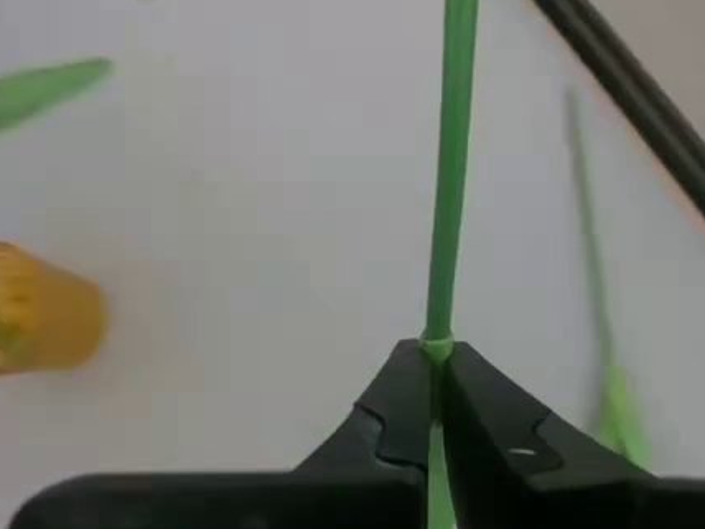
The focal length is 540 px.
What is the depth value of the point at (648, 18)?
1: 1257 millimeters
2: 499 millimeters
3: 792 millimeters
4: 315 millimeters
1
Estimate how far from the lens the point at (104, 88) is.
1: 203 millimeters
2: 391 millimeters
2
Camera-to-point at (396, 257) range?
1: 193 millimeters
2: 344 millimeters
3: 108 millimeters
2
